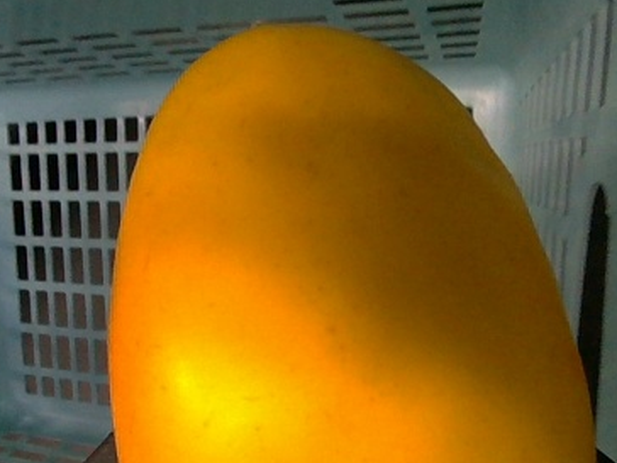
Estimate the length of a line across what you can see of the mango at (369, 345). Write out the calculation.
Physical size ≈ 5.0 cm
Opposite edges: (109, 345), (575, 345)
Size in pixels = 575 - 109 = 466 px
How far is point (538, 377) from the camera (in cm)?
6.6
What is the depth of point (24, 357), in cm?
41.3
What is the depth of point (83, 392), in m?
0.41
